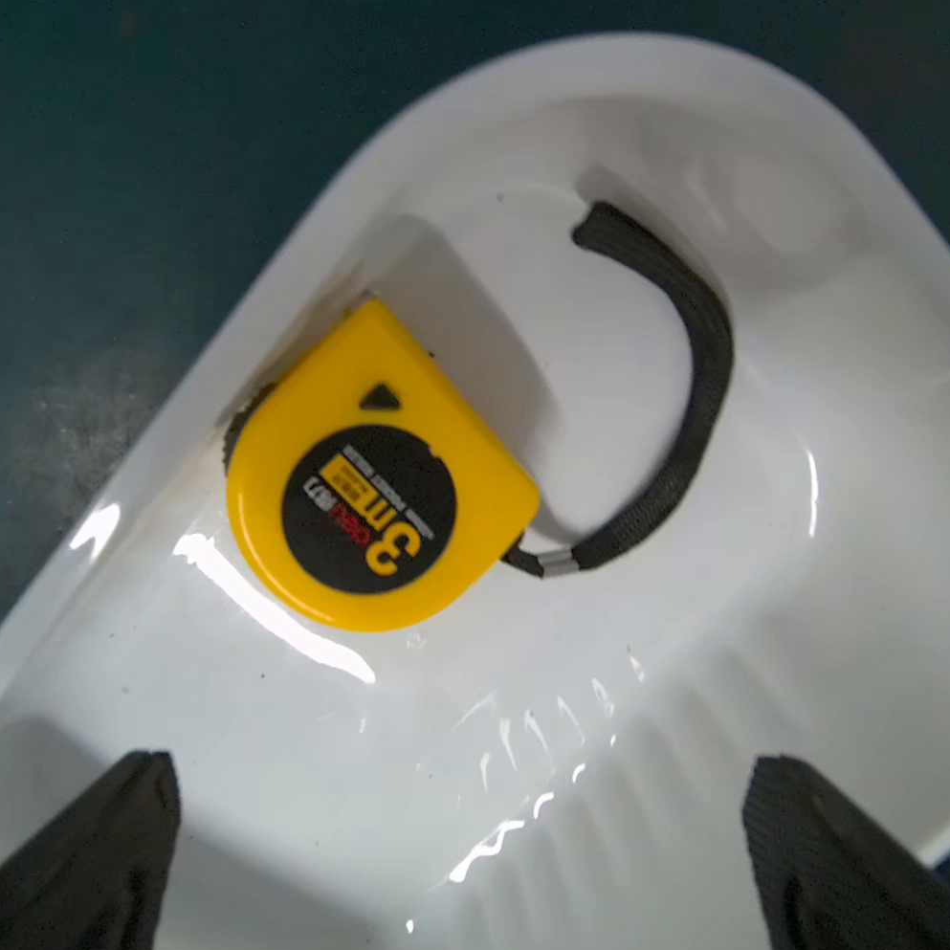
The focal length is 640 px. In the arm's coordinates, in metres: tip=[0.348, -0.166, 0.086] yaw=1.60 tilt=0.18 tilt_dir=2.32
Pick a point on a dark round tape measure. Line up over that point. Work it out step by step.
Dark round tape measure: pixel (368, 499)
Where the gripper would land: (436, 603)
Gap right in the image ≈ -0.013 m
Gap up in the image ≈ 0.024 m
Image right, in the arm's axes = (cos(yaw), sin(yaw)) = (cos(1.60), sin(1.60)) = (-0.029, 1.000)
Image up, in the arm's axes = (-sin(yaw), cos(yaw)) = (-1.000, -0.029)
Move = gap right × image right + gap up × image up = -0.013 × (-0.029, 1.000) + 0.024 × (-1.000, -0.029) = (-0.024, -0.014) m
Goal = tip + move = (0.348, -0.166) + (-0.024, -0.014) = (0.324, -0.180) m
Length of the move = √((-0.024)² + (-0.014)²) = 0.028 m
Already lined up (within 0.02 m)? 0.028 ≥ 0.02, so no
